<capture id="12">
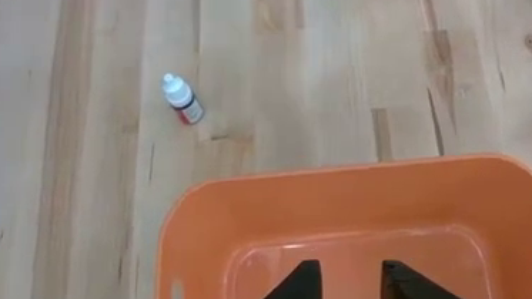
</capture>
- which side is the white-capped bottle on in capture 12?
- Left
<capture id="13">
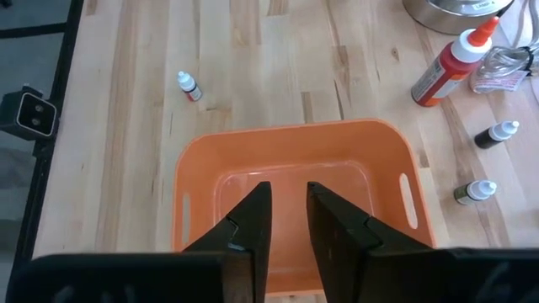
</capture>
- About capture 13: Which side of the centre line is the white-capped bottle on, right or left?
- Left
